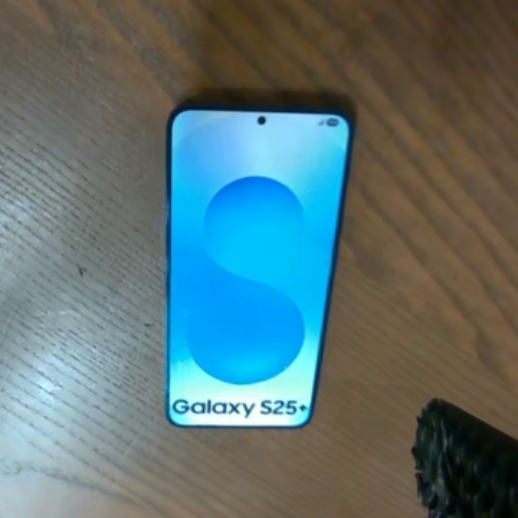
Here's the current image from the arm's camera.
The side-to-side move that centers the gripper on the phone seen at (256,184) is 2.5 centimeters to the right.
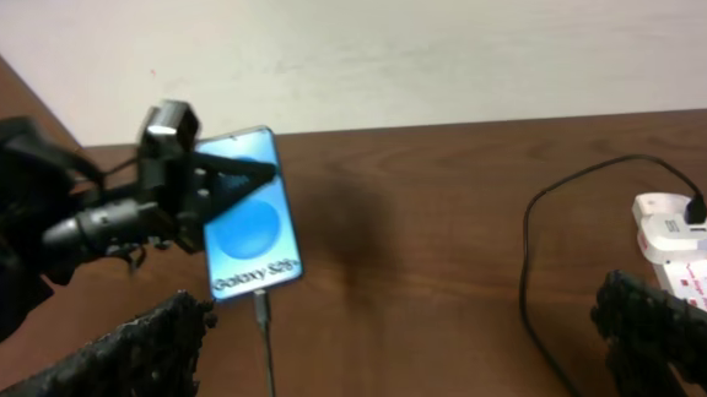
The side-to-side move that centers the gripper on the phone seen at (254,261) is 11.0 centimeters to the left.
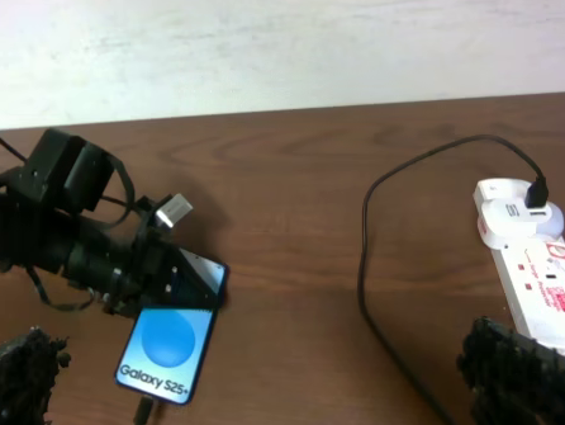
The side-to-side move that centers the gripper on the phone seen at (166,348) is 8.4 centimeters to the left.
